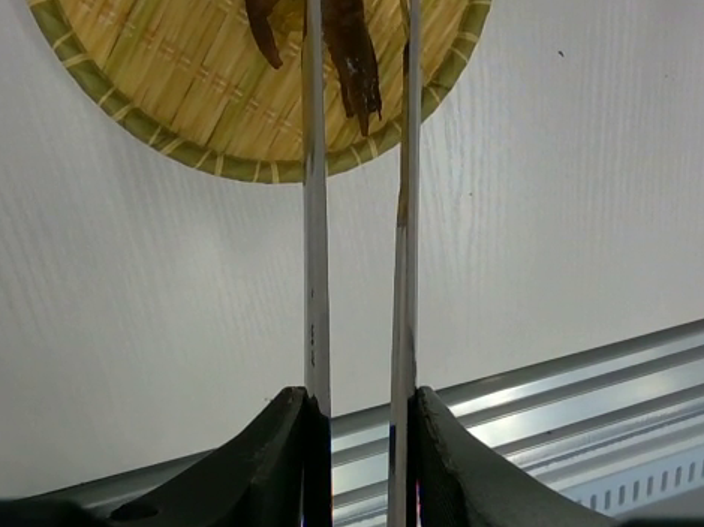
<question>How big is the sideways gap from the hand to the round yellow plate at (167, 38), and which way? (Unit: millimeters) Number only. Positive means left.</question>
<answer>+73</answer>
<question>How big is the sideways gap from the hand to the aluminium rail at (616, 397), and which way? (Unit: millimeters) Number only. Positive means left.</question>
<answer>-162</answer>
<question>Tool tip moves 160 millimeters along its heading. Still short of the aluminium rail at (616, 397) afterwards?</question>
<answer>Nope</answer>
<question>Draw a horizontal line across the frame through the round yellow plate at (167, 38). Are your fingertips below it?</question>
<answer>Yep</answer>
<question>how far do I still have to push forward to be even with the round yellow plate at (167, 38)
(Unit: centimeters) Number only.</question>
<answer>14.3</answer>
